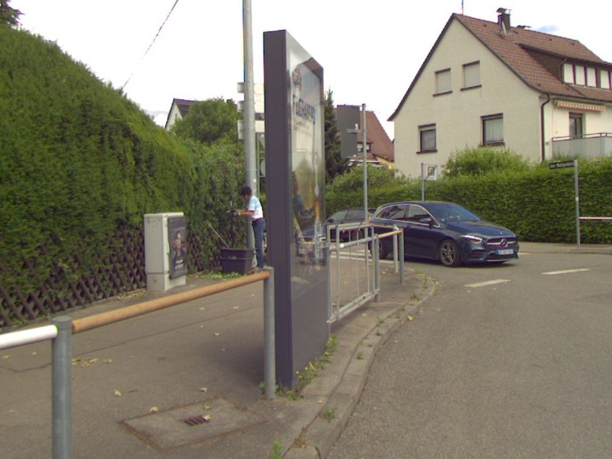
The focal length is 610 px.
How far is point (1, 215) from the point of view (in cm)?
577

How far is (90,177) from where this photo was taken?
23.0 feet

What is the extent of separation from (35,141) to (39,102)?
16.6 inches

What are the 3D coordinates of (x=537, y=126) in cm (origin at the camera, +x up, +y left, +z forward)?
(456, -1056, 2863)

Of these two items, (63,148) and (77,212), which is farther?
(77,212)

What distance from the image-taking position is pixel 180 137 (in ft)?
34.3

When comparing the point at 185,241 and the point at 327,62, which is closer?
the point at 327,62

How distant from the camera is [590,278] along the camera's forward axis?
1182 cm

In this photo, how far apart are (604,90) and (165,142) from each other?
2838cm

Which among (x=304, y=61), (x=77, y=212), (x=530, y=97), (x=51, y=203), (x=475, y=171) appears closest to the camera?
(x=304, y=61)

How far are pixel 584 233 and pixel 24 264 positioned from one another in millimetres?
17126

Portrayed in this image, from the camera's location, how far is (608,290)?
33.5 ft

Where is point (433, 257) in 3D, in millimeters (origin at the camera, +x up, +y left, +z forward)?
(-684, -3235, 15966)

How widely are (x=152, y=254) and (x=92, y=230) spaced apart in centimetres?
168

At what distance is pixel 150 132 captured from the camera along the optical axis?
8.83 metres

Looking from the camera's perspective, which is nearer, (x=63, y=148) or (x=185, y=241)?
(x=63, y=148)

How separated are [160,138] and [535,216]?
56.2 ft

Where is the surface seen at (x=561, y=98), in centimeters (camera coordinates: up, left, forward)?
(589, -1179, 2886)

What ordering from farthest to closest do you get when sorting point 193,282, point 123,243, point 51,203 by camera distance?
point 193,282 > point 123,243 > point 51,203

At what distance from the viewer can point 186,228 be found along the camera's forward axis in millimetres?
10683

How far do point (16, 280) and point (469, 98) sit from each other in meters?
28.9

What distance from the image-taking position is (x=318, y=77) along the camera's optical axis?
18.1 ft

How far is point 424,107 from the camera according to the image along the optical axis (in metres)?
34.2
